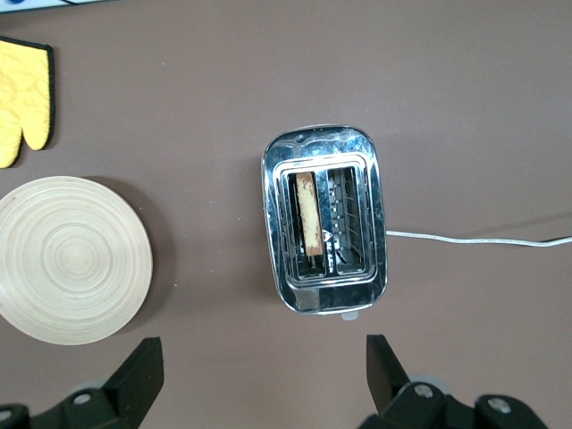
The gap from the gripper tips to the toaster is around 12 inches.
